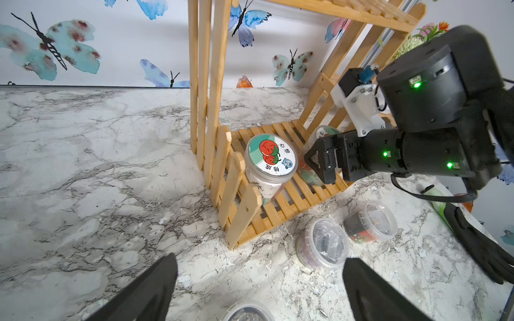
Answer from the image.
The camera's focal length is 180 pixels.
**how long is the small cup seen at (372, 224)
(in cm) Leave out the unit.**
8.4

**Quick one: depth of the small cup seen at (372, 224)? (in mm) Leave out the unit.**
310

